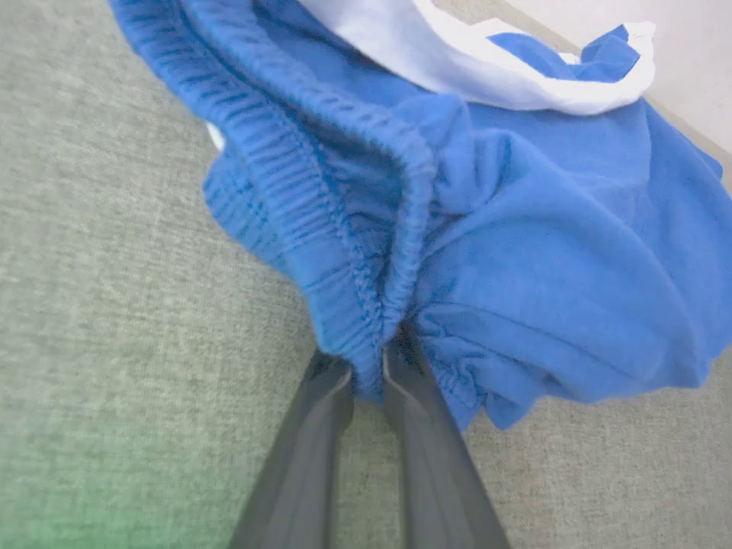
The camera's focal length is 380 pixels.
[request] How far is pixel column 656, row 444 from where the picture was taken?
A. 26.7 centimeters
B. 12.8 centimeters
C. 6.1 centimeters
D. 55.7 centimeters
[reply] B. 12.8 centimeters
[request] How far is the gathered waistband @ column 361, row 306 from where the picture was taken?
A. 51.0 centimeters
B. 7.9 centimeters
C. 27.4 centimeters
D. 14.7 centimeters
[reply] B. 7.9 centimeters
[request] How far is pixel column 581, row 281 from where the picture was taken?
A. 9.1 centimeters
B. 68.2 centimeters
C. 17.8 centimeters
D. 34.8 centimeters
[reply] A. 9.1 centimeters
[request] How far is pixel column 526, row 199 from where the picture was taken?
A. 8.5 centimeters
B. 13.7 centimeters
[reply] A. 8.5 centimeters
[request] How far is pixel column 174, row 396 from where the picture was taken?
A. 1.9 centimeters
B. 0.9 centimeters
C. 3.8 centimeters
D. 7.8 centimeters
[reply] D. 7.8 centimeters
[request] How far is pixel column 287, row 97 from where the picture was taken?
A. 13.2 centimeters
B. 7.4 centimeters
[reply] B. 7.4 centimeters
